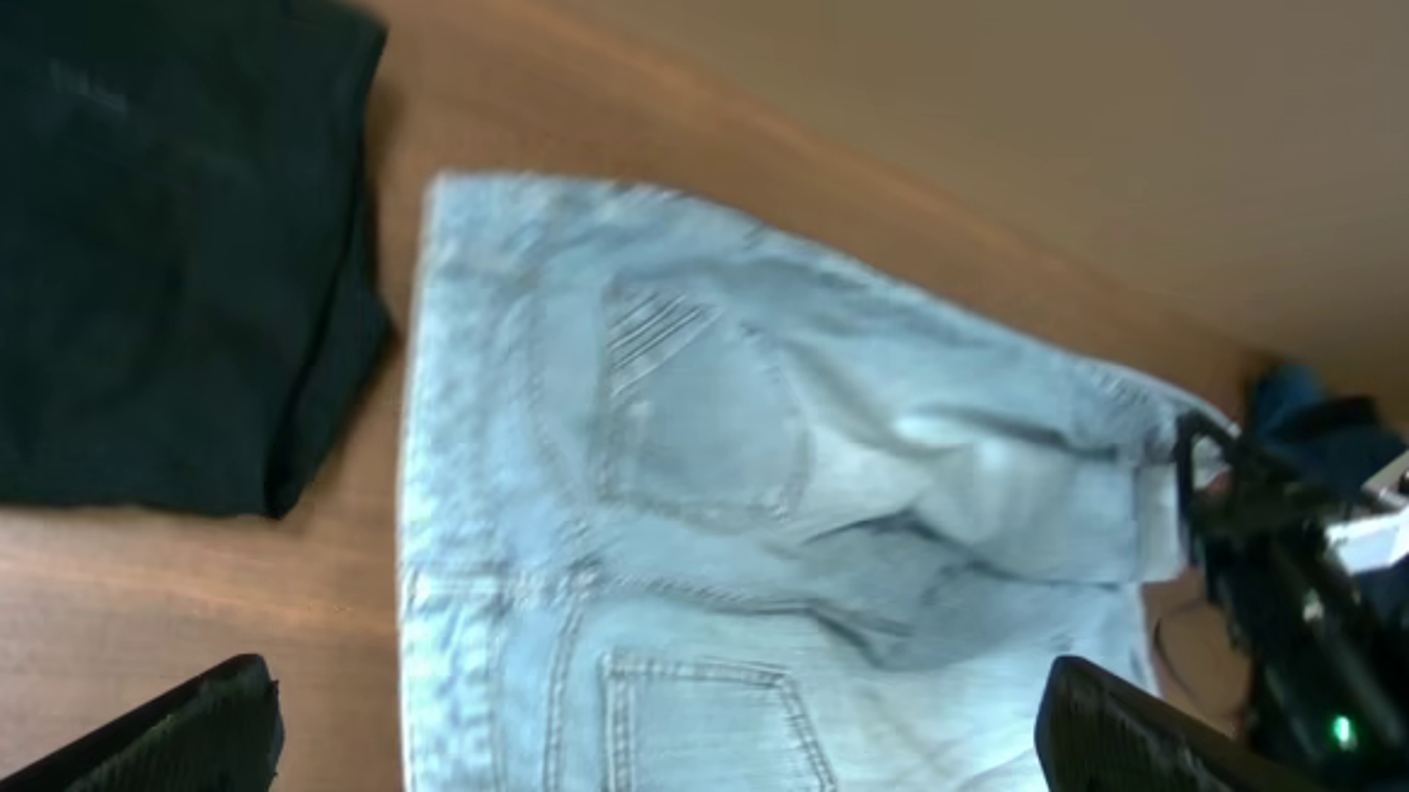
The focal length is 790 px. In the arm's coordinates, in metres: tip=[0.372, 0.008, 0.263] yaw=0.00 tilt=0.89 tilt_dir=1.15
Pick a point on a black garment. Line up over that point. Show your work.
Black garment: pixel (139, 325)
Spot straight below the gripper: (365, 686)
Gap right in the image ≈ -0.104 m
Gap up in the image ≈ 0.129 m
Image right, in the arm's axes = (cos(yaw), sin(yaw)) = (cos(0.00), sin(0.00)) = (1.000, 0.000)
Image up, in the arm's axes = (-sin(yaw), cos(yaw)) = (0.000, 1.000)
Move = gap right * image right + gap up * image up = -0.104 * (1.000, 0.000) + 0.129 * (0.000, 1.000) = (-0.104, 0.129) m
Target = tip + move = (0.372, 0.008) + (-0.104, 0.129) = (0.268, 0.137) m
Length of the move = sqrt((-0.104)^2 + 0.129^2) = 0.166 m
Lined up already (within 0.02 m)? 0.166 >= 0.02, so no
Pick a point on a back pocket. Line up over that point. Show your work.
Back pocket: pixel (720, 781)
Spot straight below the gripper: (365, 686)
Gap right in the image ≈ 0.163 m
Gap up in the image ≈ -0.041 m
Image right, in the arm's axes = (cos(yaw), sin(yaw)) = (cos(0.00), sin(0.00)) = (1.000, 0.000)
Image up, in the arm's axes = (-sin(yaw), cos(yaw)) = (0.000, 1.000)
Move = gap right * image right + gap up * image up = 0.163 * (1.000, 0.000) + (-0.041) * (0.000, 1.000) = (0.163, -0.041) m
Target = tip + move = (0.372, 0.008) + (0.163, -0.041) = (0.535, -0.033) m
Length of the move = sqrt(0.163^2 + (-0.041)^2) = 0.168 m
Lined up already (within 0.02 m)? 0.168 >= 0.02, so no
